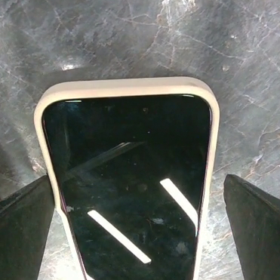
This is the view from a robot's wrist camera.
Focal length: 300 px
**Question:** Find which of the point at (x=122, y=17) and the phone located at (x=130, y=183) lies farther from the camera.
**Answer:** The phone located at (x=130, y=183)

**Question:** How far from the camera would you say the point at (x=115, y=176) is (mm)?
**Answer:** 138 millimeters

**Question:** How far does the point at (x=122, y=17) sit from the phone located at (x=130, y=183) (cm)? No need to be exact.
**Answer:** 7 centimeters

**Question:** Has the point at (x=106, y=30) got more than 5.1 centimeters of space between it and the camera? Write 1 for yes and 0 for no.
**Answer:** 1

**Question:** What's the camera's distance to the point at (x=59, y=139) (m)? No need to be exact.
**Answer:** 0.12 meters

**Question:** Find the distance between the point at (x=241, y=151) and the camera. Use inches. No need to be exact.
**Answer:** 6 inches

